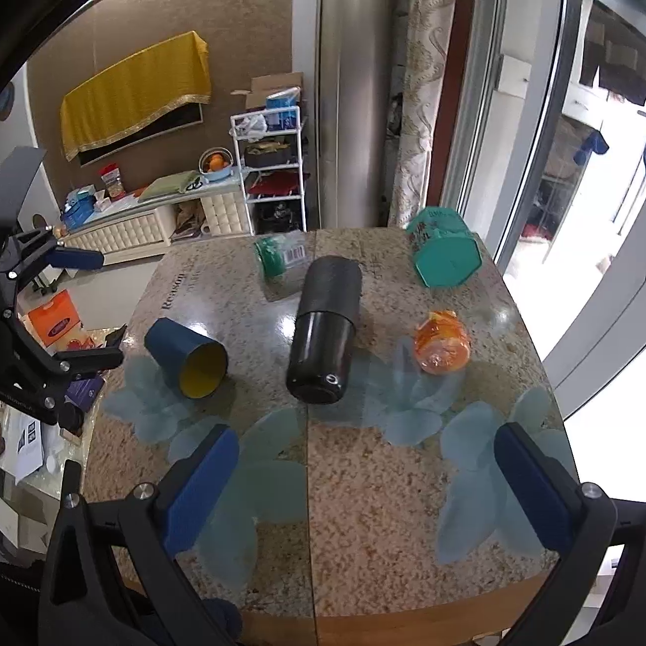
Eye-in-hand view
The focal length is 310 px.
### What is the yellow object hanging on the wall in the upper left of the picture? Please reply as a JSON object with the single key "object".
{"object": "yellow cloth"}

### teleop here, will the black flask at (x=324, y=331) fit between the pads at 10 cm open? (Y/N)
Y

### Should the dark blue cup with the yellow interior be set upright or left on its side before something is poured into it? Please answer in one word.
Upright

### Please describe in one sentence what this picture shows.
Several containers and an orange item in clear wrapping rest on a speckled tabletop with a floral pattern, with robotic grippers in the foreground and a room with shelves and a glass door behind.

